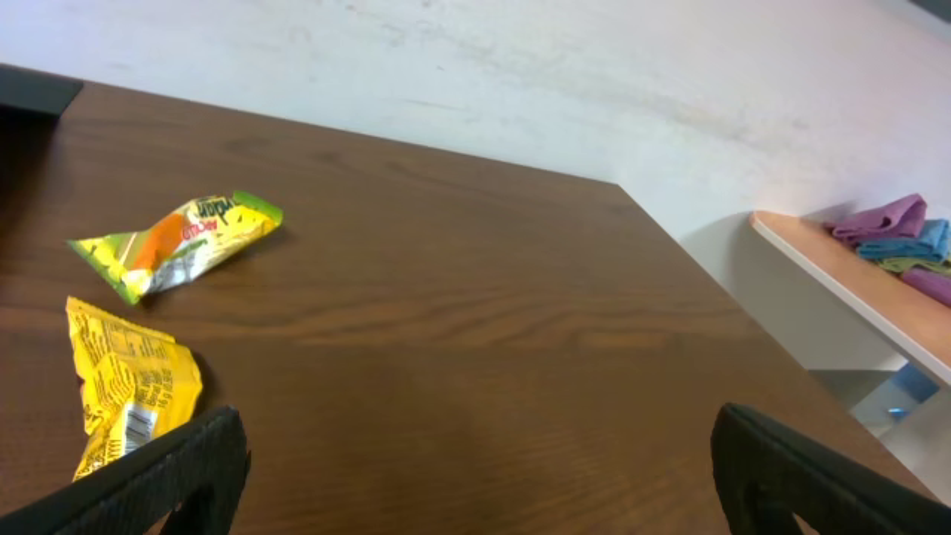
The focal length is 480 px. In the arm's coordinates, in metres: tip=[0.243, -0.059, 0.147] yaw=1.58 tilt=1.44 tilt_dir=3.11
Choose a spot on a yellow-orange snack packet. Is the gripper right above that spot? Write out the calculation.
Yellow-orange snack packet: pixel (137, 370)
Going straight down, the gripper lands: below the picture
Gap right in the picture ≈ -0.120 m
Gap up in the picture ≈ 0.092 m
Picture right, in the arm's axes = (cos(yaw), sin(yaw)) = (cos(1.58), sin(1.58)) = (-0.009, 1.000)
Picture up, in the arm's axes = (-sin(yaw), cos(yaw)) = (-1.000, -0.009)
Move = gap right × picture right + gap up × picture up = -0.120 × (-0.009, 1.000) + 0.092 × (-1.000, -0.009) = (-0.091, -0.121) m
New position = tip + move = (0.243, -0.059) + (-0.091, -0.121) = (0.152, -0.180) m
Distance to move = √((-0.091)² + (-0.121)²) = 0.151 m
Lined up (within 0.02 m)? 0.151 ≥ 0.02, so no
